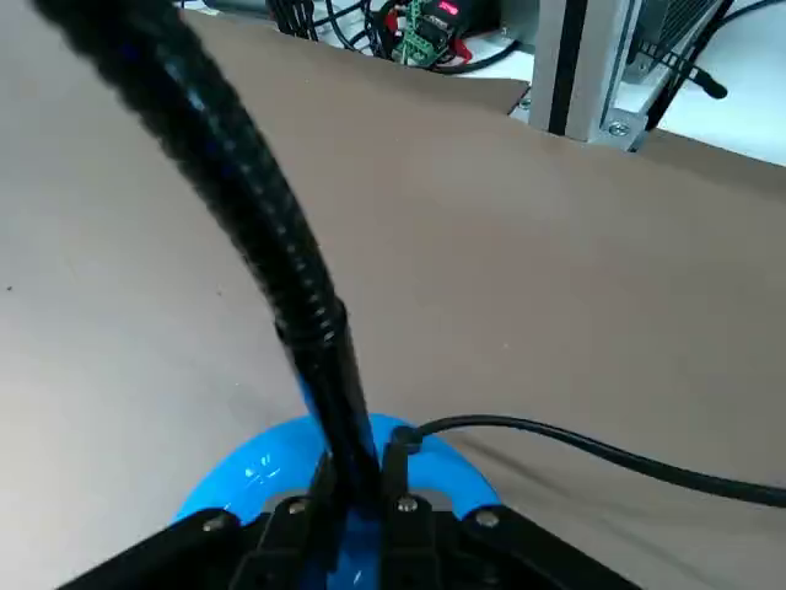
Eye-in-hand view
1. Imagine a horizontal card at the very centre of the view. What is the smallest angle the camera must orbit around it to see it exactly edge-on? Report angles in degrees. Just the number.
54
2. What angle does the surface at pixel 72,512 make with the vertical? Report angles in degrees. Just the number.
90
